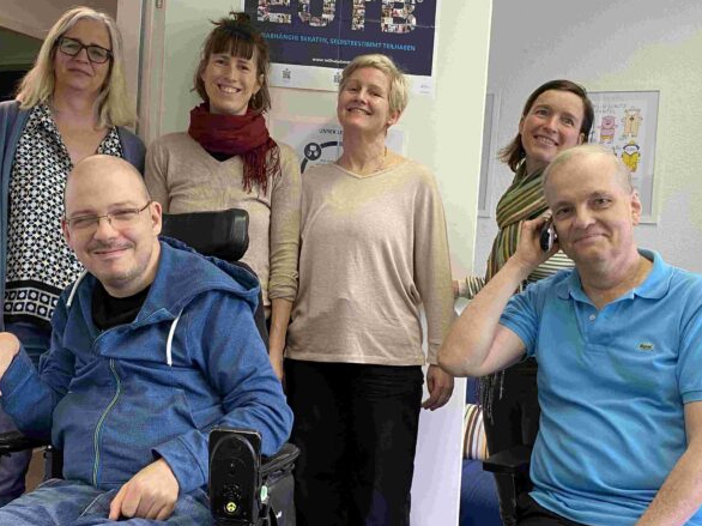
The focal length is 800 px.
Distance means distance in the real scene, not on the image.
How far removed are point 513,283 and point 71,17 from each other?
143cm

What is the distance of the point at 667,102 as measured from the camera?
418cm

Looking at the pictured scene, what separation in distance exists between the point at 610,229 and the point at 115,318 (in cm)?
103

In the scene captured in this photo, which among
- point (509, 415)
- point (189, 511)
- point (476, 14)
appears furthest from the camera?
point (476, 14)

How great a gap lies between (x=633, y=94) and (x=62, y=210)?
3.18 metres

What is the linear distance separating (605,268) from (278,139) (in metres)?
1.34

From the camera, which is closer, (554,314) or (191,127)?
(554,314)

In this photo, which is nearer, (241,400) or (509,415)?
(241,400)

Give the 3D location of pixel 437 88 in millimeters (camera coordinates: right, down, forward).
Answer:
(282, -568, 2608)

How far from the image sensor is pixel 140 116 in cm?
263

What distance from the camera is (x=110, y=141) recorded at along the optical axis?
2281mm

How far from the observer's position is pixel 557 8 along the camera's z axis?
440cm

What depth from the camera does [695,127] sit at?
414 centimetres

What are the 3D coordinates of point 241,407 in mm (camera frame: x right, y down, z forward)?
(-211, 279, 1530)

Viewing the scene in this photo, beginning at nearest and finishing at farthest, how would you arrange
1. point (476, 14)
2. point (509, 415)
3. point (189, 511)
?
1. point (189, 511)
2. point (509, 415)
3. point (476, 14)

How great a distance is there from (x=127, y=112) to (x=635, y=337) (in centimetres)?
156

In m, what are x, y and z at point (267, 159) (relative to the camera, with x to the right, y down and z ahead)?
(-0.24, -0.30, 2.31)

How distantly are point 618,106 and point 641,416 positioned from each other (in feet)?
10.3

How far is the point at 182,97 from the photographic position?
2.59m

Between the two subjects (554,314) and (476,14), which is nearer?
(554,314)

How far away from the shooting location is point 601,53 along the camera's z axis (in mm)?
4317

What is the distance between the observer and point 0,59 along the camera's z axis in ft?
18.9

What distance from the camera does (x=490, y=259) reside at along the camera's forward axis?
7.83 ft
